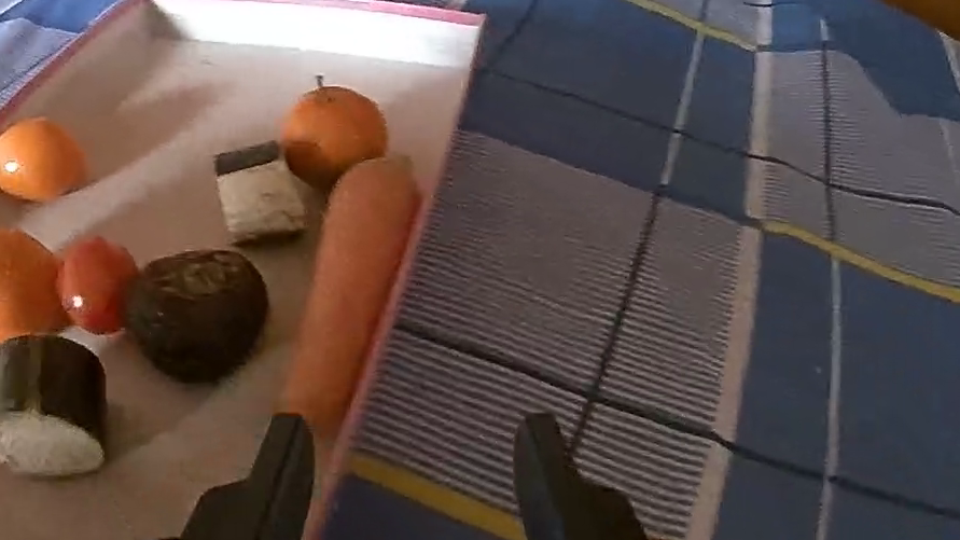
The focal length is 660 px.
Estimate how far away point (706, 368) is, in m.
0.189
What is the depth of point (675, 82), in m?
0.309
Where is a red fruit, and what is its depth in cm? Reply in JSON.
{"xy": [94, 277], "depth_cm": 18.0}
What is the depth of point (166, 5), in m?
0.318
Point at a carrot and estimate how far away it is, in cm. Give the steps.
Location: (370, 215)
Endpoints: (311, 288), (384, 309)
Span in pixels = sqrt((384 - 311)**2 + (309 - 288)**2) = 76 px
Physical span ~ 2.1 cm
Depth = focal length * physical span / span in pixels = 660 * 2.1 / 76 = 18.2 cm
